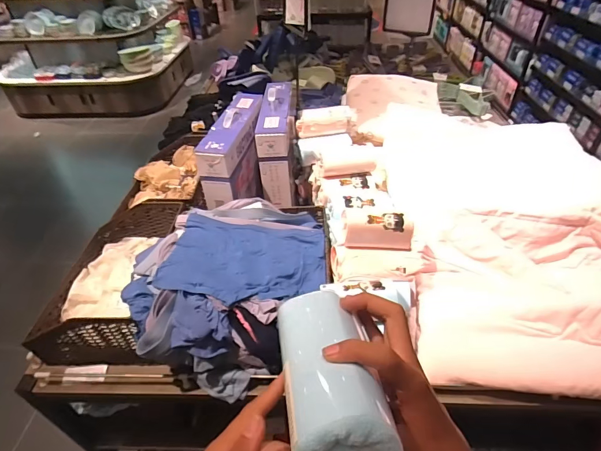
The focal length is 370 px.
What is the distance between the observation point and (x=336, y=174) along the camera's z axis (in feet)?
3.461

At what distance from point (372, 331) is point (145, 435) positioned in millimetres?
1080

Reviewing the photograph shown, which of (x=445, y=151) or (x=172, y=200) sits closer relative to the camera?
(x=172, y=200)

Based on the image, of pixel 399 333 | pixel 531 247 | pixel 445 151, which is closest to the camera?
pixel 399 333

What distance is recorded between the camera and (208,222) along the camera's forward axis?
3.127 ft

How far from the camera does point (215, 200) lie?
3.435ft

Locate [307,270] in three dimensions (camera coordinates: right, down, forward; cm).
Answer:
(1.8, 11.1, 90.3)

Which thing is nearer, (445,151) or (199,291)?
(199,291)

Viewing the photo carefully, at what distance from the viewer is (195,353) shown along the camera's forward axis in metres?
0.764

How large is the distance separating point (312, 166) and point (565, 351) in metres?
0.750

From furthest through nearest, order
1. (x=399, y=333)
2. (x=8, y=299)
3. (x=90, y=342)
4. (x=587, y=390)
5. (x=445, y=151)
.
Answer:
1. (x=8, y=299)
2. (x=445, y=151)
3. (x=90, y=342)
4. (x=587, y=390)
5. (x=399, y=333)

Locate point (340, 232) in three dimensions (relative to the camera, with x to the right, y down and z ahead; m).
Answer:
(0.095, 0.017, 0.886)

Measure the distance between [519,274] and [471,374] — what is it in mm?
300

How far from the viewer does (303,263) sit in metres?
0.908

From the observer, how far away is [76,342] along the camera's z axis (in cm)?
82.7

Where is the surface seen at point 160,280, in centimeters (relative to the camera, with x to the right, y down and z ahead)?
(-29.9, 11.7, 79.1)

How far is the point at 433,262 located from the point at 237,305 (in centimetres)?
53.1

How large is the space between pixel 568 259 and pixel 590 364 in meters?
0.342

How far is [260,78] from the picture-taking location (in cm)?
210.5

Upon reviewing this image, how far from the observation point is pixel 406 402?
0.979 feet

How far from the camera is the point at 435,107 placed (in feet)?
4.777

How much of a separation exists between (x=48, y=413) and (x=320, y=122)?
3.576 ft
